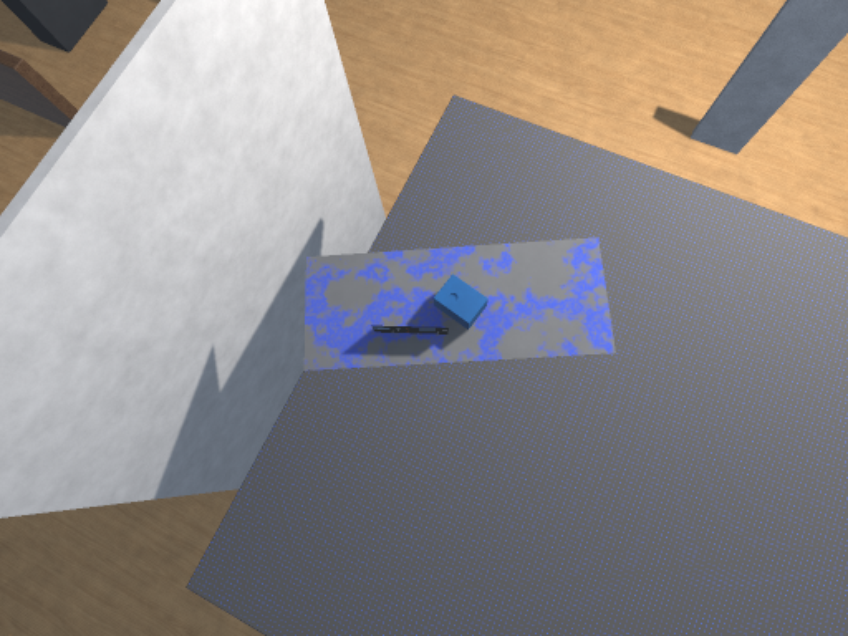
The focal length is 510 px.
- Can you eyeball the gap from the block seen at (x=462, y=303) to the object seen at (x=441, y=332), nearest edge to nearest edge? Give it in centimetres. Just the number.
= 1.9
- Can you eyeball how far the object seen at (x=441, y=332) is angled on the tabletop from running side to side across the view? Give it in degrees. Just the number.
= 3
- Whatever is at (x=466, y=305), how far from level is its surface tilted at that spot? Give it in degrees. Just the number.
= 0
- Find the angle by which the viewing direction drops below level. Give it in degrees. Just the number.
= 74
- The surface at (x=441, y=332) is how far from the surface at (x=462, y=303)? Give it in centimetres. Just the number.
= 6.7
